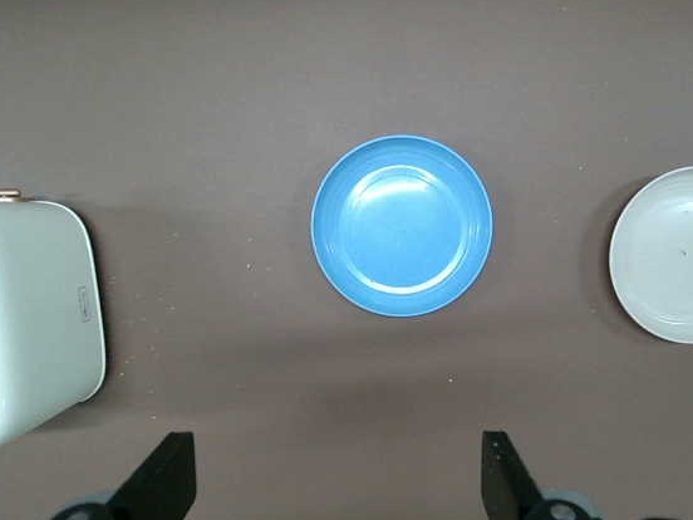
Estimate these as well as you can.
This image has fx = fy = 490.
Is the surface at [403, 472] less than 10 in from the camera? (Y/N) N
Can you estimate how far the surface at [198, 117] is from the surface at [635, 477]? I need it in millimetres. About 662 mm, straight-line.
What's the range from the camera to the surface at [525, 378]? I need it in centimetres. Roughly 55.8 cm.
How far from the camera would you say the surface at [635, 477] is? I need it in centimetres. Its depth is about 55.9 cm.
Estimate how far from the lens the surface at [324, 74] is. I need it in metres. The surface at [324, 74] sits about 0.545 m away.
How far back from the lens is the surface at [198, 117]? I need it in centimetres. Maybe 55.7 cm.
